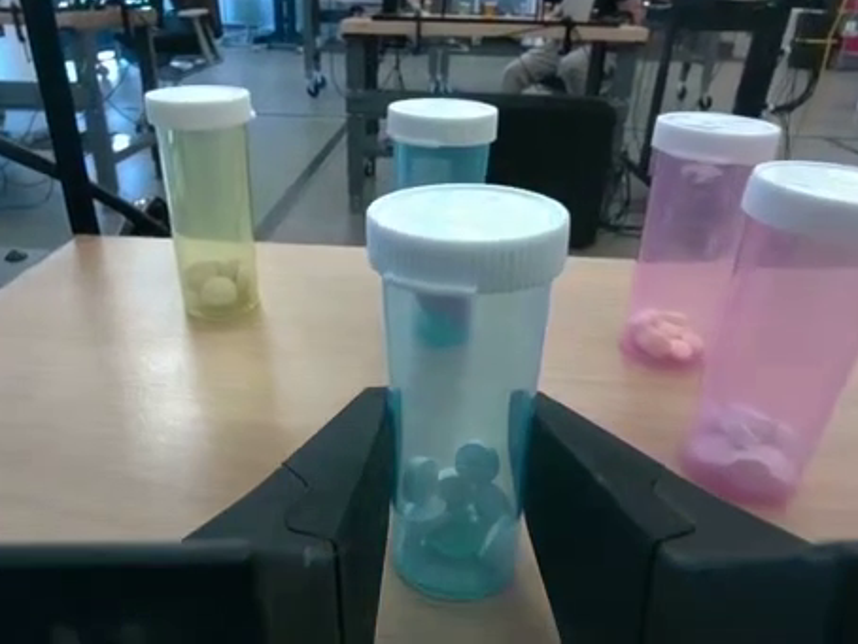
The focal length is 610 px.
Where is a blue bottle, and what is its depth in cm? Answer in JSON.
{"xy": [463, 389], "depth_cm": 8.2}
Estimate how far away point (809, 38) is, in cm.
273.7
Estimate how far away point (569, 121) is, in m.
2.21
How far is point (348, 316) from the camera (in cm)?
17.1
